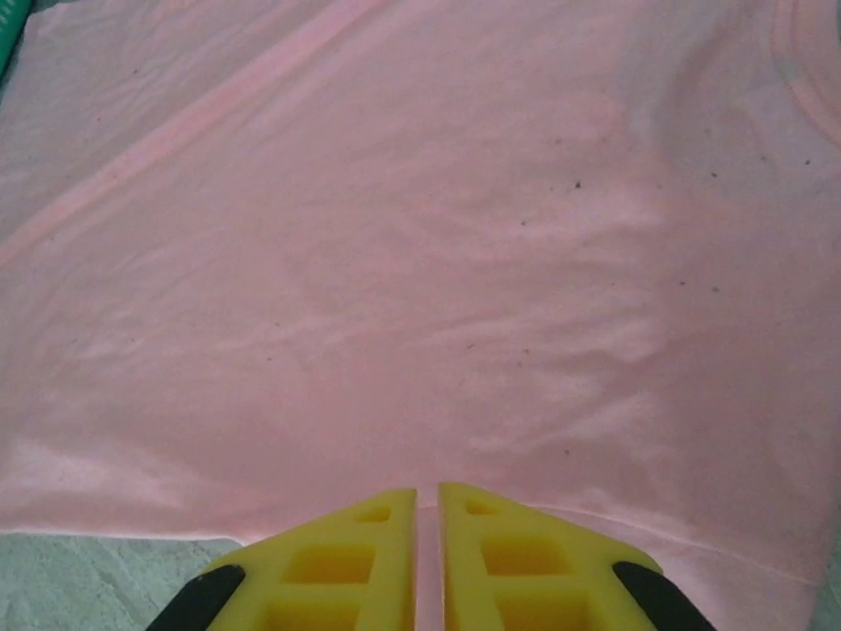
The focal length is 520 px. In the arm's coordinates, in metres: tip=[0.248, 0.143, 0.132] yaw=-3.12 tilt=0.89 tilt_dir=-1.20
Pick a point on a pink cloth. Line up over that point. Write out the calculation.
Pink cloth: pixel (339, 250)
Spot straight below the gripper: (547, 511)
Error right in the image ≈ -0.091 m
Error up in the image ≈ 0.128 m
Image right, in the arm's axes = (cos(yaw), sin(yaw)) = (cos(-3.12), sin(-3.12)) = (-1.000, -0.022)
Image up, in the arm's axes = (-sin(yaw), cos(yaw)) = (0.022, -1.000)
Move = error right × image right + error up × image up = -0.091 × (-1.000, -0.022) + 0.128 × (0.022, -1.000) = (0.094, -0.126) m
New position = tip + move = (0.248, 0.143) + (0.094, -0.126) = (0.342, 0.017) m
Length of the move = √(0.094² + (-0.126)²) = 0.157 m
Lined up before moving (within 0.02 m)? 0.157 ≥ 0.02, so no
